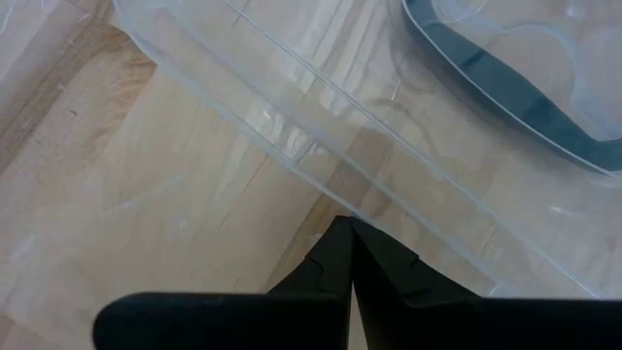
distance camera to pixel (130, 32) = 11.7 cm
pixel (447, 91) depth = 13.1 cm
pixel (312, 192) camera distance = 12.0 cm
